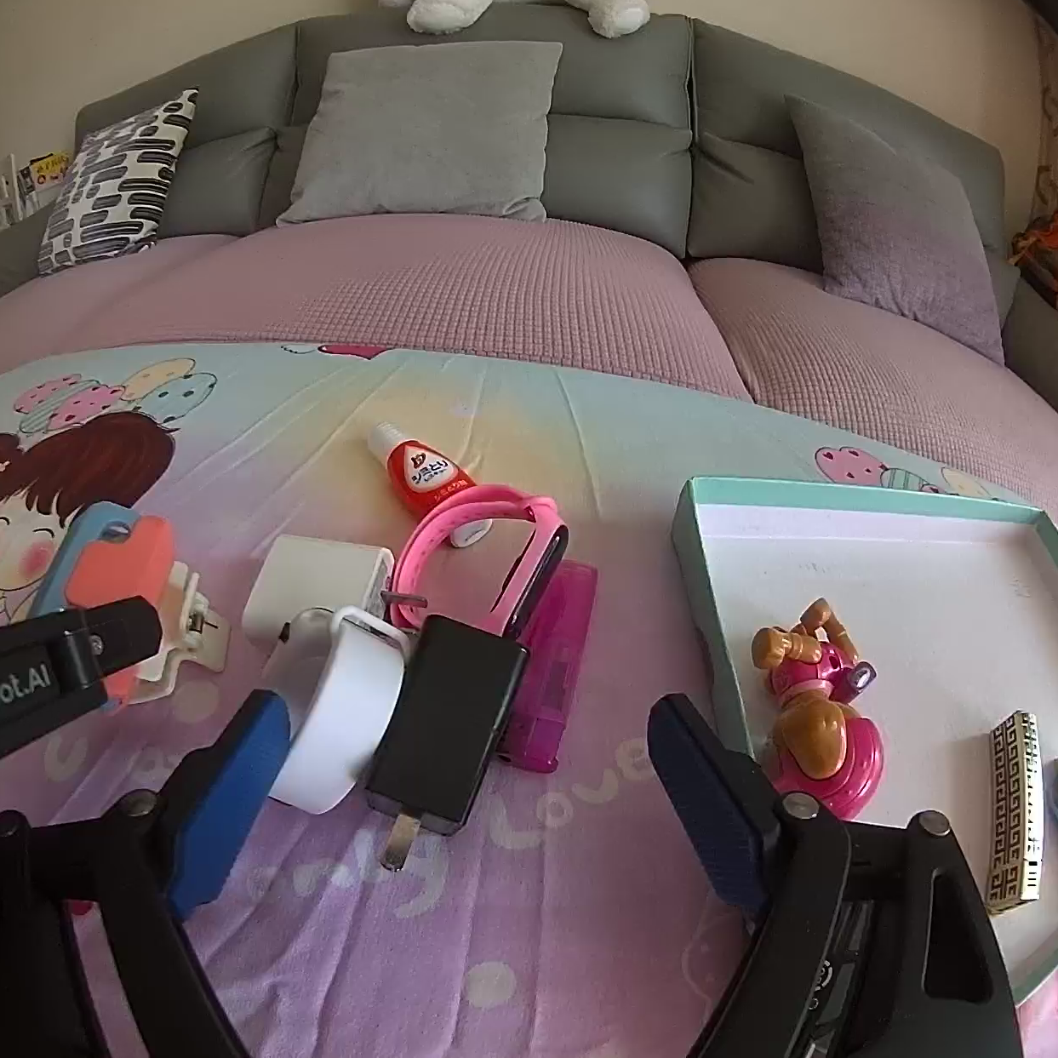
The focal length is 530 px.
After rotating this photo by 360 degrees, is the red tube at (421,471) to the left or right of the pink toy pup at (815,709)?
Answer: left
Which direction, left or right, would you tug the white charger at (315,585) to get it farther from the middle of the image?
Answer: left
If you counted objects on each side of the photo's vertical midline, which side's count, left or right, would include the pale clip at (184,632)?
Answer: left
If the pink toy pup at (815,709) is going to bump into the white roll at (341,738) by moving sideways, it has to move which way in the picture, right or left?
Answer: left
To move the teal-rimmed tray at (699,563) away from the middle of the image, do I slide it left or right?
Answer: right
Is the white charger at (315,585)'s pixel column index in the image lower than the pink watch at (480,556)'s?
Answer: yes
